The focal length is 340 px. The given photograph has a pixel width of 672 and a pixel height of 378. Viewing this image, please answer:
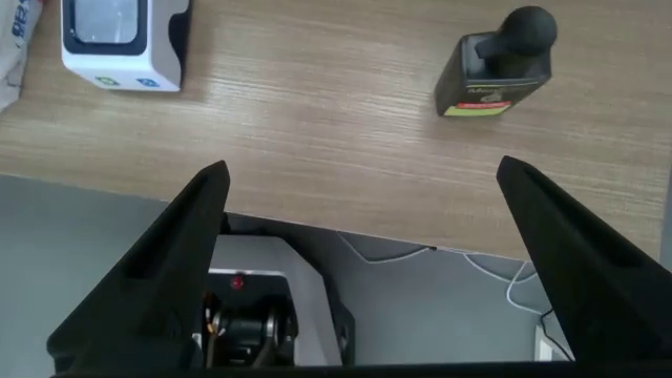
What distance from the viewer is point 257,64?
14.22 inches

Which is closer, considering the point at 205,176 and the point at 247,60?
the point at 205,176

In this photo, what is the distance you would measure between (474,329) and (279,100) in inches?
37.02

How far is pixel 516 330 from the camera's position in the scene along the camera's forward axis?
3.244 ft

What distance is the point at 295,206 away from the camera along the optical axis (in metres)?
0.347

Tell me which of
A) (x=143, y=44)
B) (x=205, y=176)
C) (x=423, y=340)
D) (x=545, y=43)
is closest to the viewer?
(x=205, y=176)

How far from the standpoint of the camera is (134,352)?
6.1cm

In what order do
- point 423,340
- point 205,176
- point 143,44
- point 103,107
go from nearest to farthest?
1. point 205,176
2. point 143,44
3. point 103,107
4. point 423,340

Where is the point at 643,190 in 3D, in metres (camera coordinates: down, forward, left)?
(0.002, 0.319, -0.287)

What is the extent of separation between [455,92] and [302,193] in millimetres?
169

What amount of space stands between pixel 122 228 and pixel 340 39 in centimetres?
110.0

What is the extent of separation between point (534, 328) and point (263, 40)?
1057mm

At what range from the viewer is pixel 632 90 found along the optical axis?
12.79 inches

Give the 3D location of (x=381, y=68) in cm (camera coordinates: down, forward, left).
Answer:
(-12.1, 34.8, -4.7)

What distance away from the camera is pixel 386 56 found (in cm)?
34.8

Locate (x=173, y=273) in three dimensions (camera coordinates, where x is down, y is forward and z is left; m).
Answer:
(0.020, 0.079, 0.037)

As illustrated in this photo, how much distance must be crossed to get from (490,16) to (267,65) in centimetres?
23.1

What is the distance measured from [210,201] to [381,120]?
0.264m

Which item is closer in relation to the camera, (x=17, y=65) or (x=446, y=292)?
(x=17, y=65)

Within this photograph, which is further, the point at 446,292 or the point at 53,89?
the point at 446,292

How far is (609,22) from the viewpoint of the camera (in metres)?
0.330

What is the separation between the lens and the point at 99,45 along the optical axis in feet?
1.041

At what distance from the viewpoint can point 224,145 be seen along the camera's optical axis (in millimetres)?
359
